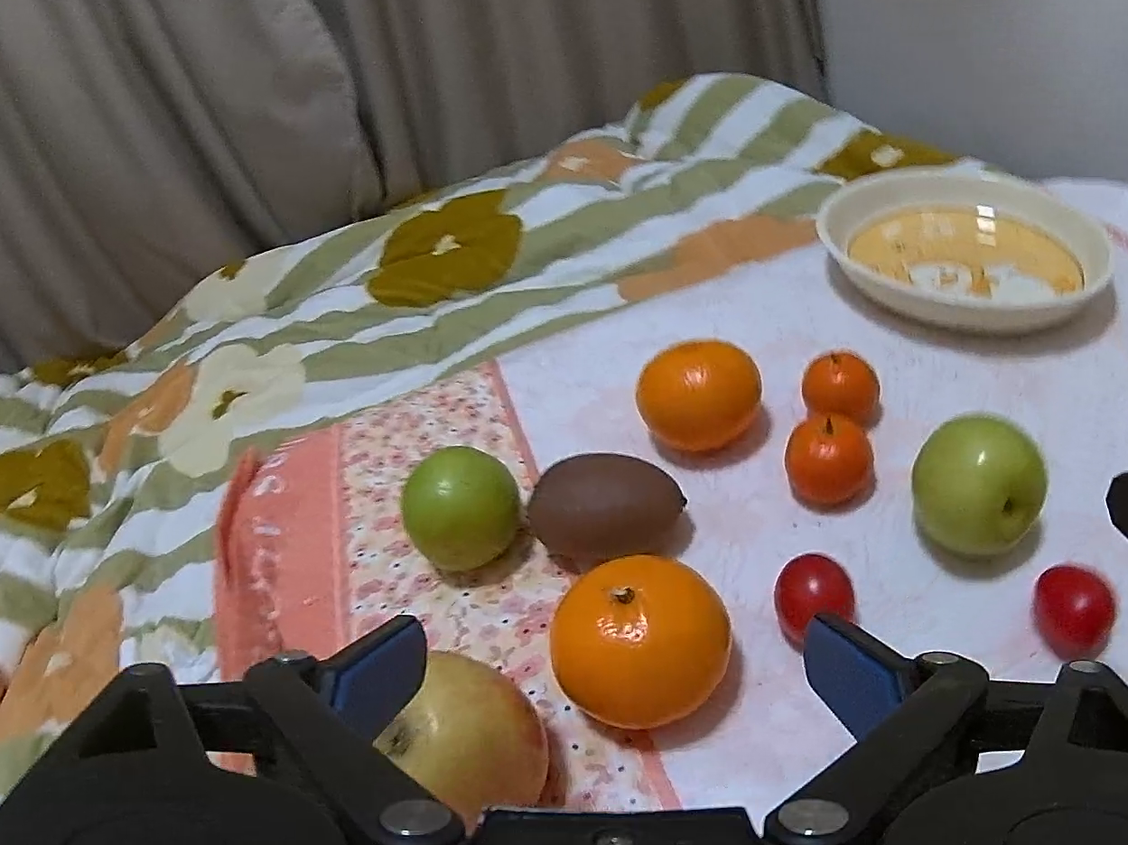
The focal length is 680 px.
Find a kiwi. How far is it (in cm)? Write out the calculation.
Position in the image: (597, 506)
Edge pixels: (527, 506), (684, 506)
Size in pixels = 684 − 527 = 157 px
Real size ≈ 6.4 cm
Depth = focal length × real size / size in pixels = 680 × 6.4 / 157 = 27.7 cm
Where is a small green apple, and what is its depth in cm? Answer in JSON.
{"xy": [978, 477], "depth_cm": 21.9}
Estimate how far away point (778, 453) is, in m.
0.310
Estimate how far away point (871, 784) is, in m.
0.067
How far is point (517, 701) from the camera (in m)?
0.204
